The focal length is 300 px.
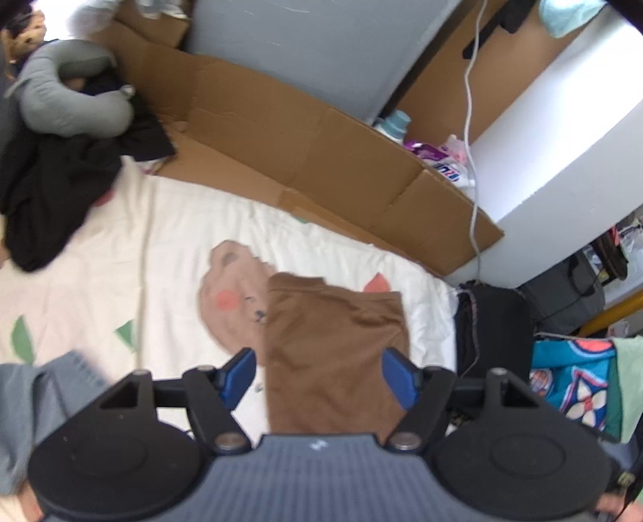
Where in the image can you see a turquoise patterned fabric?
(571, 385)

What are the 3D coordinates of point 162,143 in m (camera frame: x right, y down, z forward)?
(-0.330, -0.298, 0.521)

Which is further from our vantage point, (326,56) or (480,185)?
(480,185)

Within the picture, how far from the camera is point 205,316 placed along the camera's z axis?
430mm

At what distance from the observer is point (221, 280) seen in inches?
18.31

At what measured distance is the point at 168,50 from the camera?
1.298ft

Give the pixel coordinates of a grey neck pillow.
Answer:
[68,100]

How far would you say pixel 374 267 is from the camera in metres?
0.62

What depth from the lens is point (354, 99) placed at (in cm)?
49.3

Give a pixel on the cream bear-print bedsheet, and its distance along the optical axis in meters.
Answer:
[161, 248], 0.437 meters

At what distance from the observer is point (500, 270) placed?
65.4cm

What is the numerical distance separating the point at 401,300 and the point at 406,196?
0.21 metres

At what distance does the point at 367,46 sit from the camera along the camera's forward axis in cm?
39.6

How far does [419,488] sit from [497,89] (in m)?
0.88

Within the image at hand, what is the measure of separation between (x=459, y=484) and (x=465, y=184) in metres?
0.64

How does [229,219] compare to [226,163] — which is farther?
[226,163]

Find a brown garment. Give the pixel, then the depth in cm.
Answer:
(333, 353), 47.6 cm

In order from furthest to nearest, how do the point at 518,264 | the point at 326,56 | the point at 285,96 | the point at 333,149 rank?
the point at 518,264 → the point at 333,149 → the point at 285,96 → the point at 326,56

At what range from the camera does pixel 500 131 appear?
60.1 centimetres

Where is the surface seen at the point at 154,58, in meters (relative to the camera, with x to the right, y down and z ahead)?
(-0.336, -0.462, 0.406)

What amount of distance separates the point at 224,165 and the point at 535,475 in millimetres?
686
